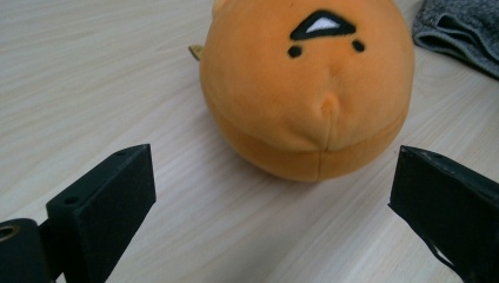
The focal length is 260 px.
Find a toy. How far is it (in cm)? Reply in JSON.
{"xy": [306, 89], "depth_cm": 11.4}
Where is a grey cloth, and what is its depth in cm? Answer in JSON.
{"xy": [459, 30], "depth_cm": 27.7}
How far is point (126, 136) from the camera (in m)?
0.184
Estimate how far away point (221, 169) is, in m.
0.178
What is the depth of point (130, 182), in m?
0.074
